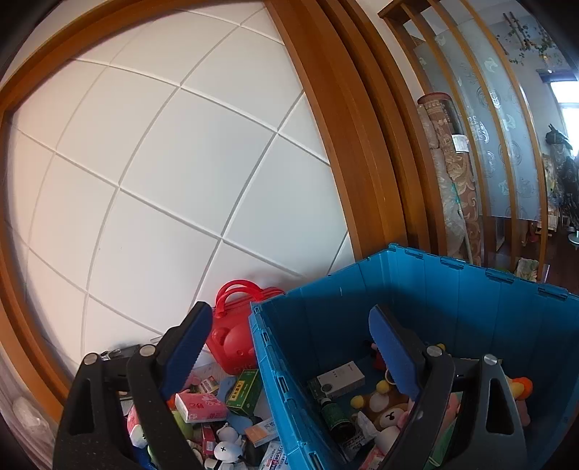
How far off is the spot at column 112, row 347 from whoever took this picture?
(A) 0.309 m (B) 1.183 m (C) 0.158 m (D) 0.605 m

D

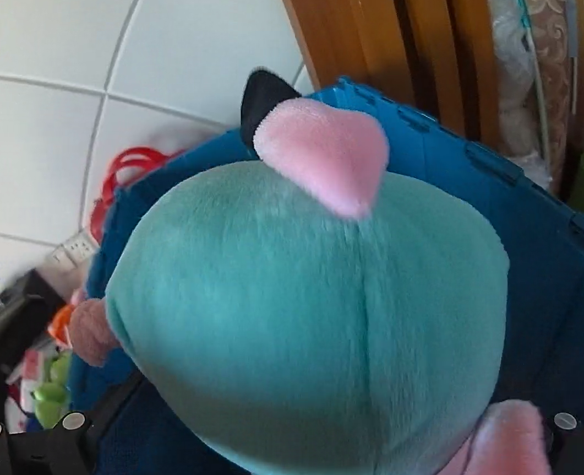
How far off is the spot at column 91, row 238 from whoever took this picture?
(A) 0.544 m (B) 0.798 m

B

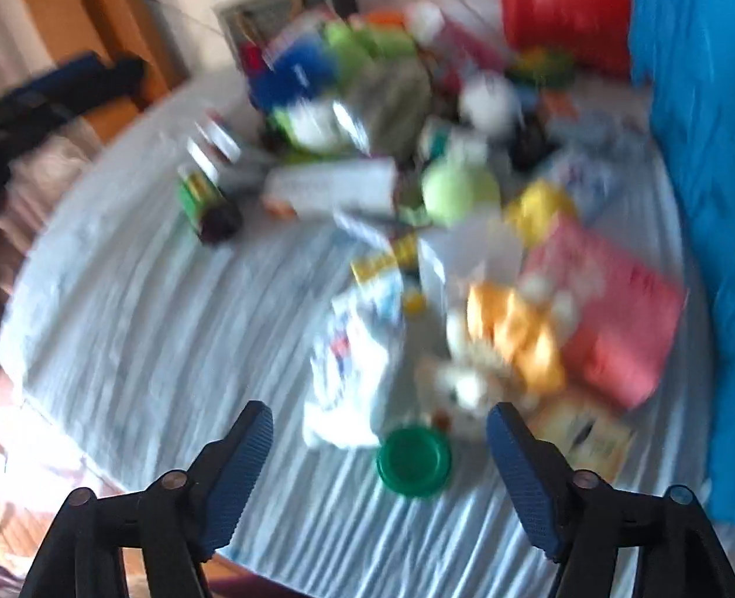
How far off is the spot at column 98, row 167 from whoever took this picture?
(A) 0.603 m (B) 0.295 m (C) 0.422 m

A

